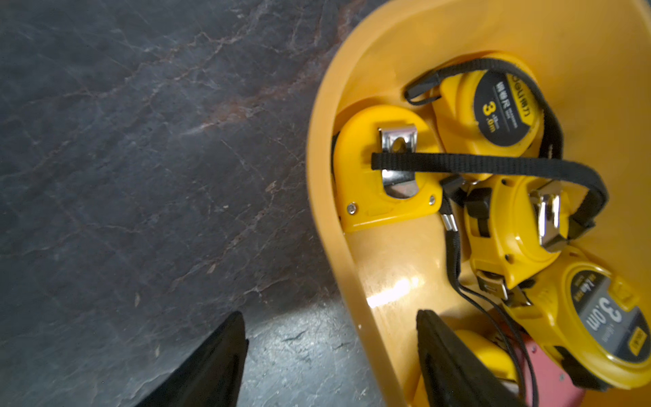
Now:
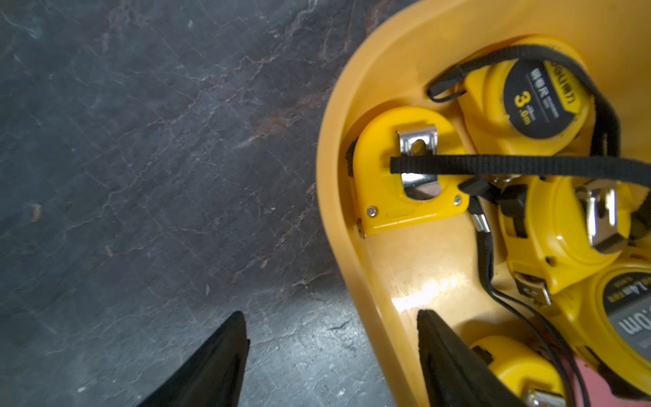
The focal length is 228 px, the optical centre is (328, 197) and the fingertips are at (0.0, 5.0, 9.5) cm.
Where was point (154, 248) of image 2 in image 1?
[65, 248]
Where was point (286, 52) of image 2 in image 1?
[250, 35]
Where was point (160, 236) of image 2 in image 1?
[74, 234]
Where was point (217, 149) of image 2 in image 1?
[160, 133]
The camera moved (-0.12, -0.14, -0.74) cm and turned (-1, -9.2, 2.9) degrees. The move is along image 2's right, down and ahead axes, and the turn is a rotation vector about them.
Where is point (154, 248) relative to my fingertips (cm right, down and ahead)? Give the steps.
Match in image 1: (65, 248)
Lens distortion: small
Corrected for the turn = (65, 248) rotated by (1, 9.2, -2.9) degrees = (140, 247)
Shift in x = 140 − 154 = -14 px
Pixels from centre = 140 − 328 = -188 px
Depth = (focal length × move right − pixels from centre × move ahead) / shift = (228 × (-0.12) − (-188) × (-0.74)) / (-14) = (-27.36 − 139.12) / (-14) = -166.48 / (-14) = 11.9 cm
Right of the camera ≈ -9.1 cm
Down from the camera ≈ 2.5 cm
From the fingertips = (right, down, depth) − fingertips = (-9.1, 2.5, 11.9) − (0.0, 5.0, 9.5) = (-9.1, -2.5, 2.4) cm
Is that point where the fingertips would close? no
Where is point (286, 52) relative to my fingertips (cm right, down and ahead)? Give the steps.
Match in image 1: (250, 35)
Lens distortion: small, but non-square pixels can throw off triangulation
Depth by eye ≈ 12.6 cm
Right of the camera ≈ -2.4 cm
Down from the camera ≈ -7.6 cm
From the fingertips = (right, down, depth) − fingertips = (-2.4, -7.6, 12.6) − (0.0, 5.0, 9.5) = (-2.4, -12.6, 3.1) cm
Is that point where the fingertips would close? no
